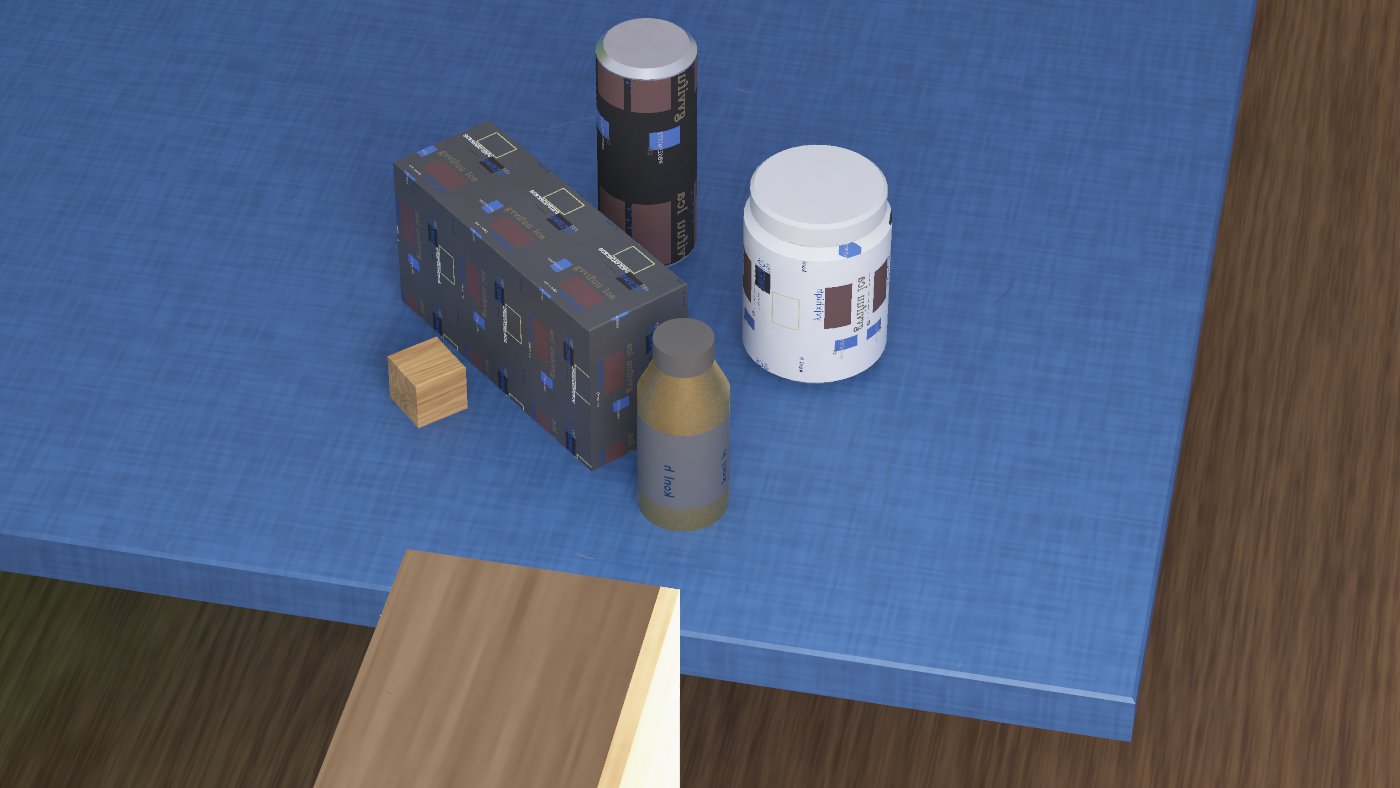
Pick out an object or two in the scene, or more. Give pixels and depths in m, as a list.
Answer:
- block (427,382): 1.934 m
- bottle (683,429): 1.848 m

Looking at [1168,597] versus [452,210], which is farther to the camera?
[1168,597]

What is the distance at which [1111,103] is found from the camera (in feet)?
7.101

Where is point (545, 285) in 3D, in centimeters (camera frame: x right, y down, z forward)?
(-7.7, -5.4, 189.0)

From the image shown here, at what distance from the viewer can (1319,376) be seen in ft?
9.865

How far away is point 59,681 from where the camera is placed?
9.003 ft

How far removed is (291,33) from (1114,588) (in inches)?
25.22

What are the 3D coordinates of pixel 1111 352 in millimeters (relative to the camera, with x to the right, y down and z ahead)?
(216, -22, 1998)

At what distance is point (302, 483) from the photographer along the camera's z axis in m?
1.918

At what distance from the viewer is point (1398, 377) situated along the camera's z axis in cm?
300.6

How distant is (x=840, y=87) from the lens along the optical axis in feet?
7.136

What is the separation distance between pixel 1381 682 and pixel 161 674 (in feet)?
2.896

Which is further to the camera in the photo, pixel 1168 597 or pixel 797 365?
pixel 1168 597

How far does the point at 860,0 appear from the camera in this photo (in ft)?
7.351

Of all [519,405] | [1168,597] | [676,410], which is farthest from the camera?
[1168,597]

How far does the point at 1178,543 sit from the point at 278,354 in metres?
1.051

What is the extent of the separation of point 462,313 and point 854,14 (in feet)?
1.248

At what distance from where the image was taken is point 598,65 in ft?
6.482
